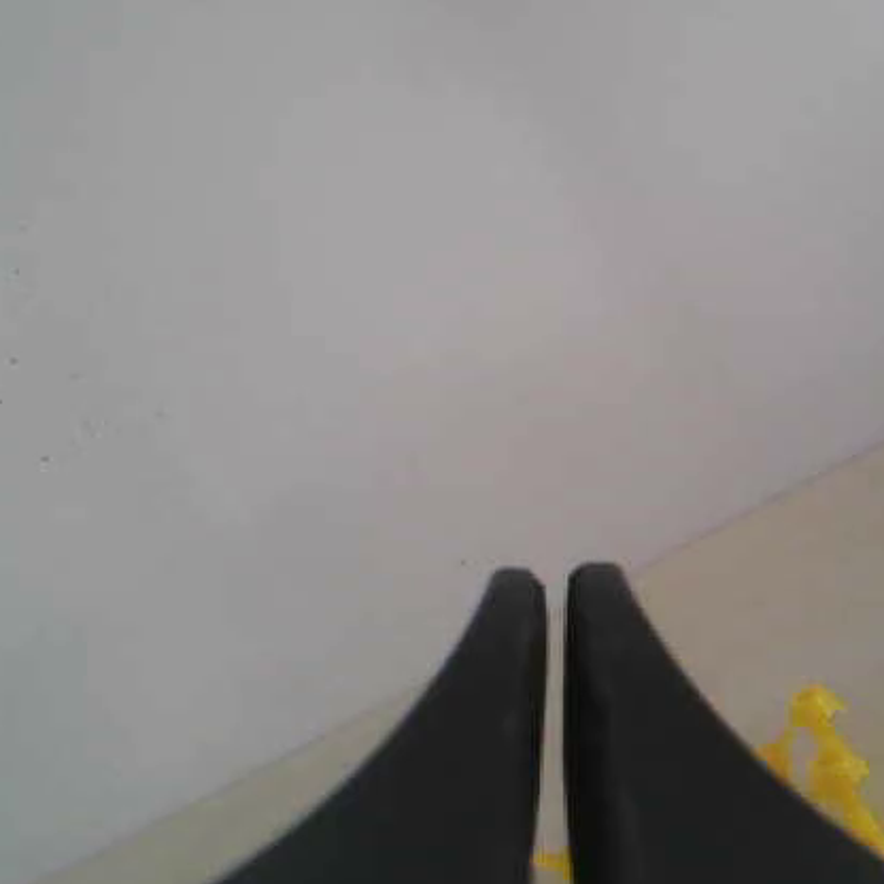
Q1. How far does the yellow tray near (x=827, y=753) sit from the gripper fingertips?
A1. 0.311 metres

